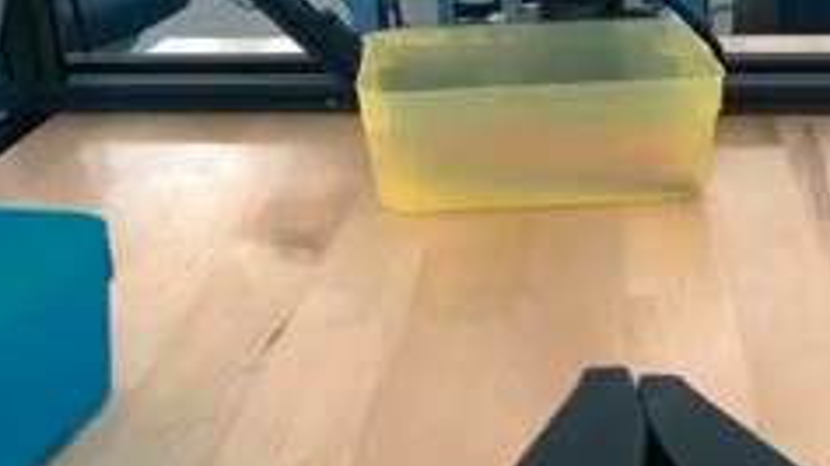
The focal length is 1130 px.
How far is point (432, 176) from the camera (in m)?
0.59
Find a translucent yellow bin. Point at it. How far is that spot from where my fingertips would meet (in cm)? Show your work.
Where the fingertips would meet: at (657, 418), depth ≈ 10.9 cm
Translucent yellow bin: at (523, 113), depth ≈ 57.6 cm
Ahead = object depth − fingertip depth = 57.6 − 10.9 = 46.7 cm
Right of the fingertips ≈ -2.3 cm
Down from the fingertips ≈ -7.6 cm
Distance = √(ahead² + right² + down²) = √(46.7² + (-2.3)² + (-7.6)²) = 47.4 cm
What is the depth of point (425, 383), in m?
0.44
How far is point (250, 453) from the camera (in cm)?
39.6
